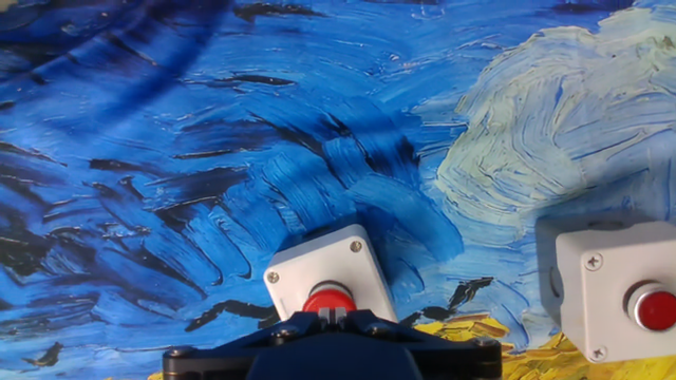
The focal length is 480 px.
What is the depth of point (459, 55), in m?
0.34
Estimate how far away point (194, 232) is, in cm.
37.6
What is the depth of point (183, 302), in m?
0.39
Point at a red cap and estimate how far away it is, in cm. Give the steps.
Pixel: (656, 316)
Edges: (656, 292), (656, 330)
Apparent span = 330 − 292 = 38 px
Physical span ≈ 2.3 cm
Depth = focal length × physical span / apparent span = 480 × 2.3 / 38 = 29.1 cm
